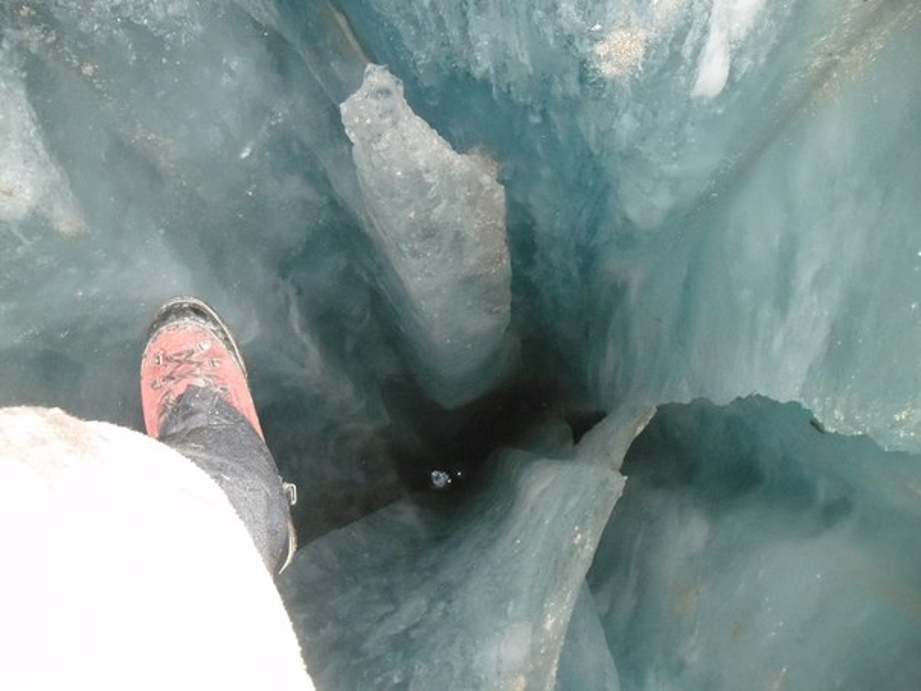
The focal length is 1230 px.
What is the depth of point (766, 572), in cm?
121.9
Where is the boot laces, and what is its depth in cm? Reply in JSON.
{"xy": [186, 371], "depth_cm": 128.6}
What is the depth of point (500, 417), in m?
1.654
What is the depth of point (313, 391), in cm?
145.4
